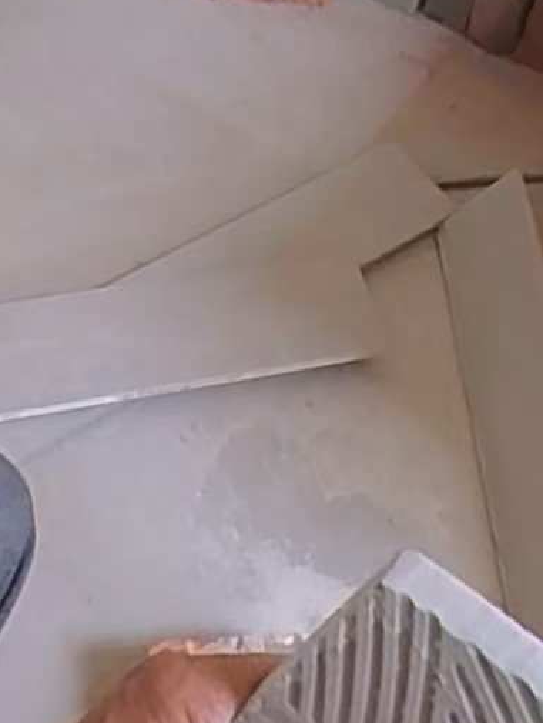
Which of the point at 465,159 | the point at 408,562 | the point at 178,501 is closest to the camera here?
the point at 408,562

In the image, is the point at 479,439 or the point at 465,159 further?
the point at 465,159

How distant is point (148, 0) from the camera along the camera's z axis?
3.285 feet

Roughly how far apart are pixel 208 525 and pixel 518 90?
54.5 centimetres

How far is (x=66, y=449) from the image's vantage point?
0.728m

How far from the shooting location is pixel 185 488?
2.398ft

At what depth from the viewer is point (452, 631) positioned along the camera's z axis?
304 mm

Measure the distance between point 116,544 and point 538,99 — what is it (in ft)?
1.966

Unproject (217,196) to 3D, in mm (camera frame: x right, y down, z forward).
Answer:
(-50, -152, 910)

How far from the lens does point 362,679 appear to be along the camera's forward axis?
1.062 feet

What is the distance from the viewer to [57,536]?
2.280 feet

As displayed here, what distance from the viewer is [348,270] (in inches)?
32.37

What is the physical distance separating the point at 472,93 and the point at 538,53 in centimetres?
8.8

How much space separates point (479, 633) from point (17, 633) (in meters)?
0.451

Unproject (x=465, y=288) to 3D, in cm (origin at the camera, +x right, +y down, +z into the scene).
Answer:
(16.0, -6.2, 83.9)

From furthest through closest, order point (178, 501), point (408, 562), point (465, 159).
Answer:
point (465, 159) > point (178, 501) > point (408, 562)

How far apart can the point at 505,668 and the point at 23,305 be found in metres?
0.542

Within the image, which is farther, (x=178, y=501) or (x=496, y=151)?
(x=496, y=151)

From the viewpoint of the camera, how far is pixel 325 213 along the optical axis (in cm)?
84.4

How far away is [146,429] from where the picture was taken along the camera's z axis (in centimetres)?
74.8

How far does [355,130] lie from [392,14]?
186 millimetres

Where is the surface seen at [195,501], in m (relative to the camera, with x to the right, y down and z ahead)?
(-0.054, 0.098, 0.727)
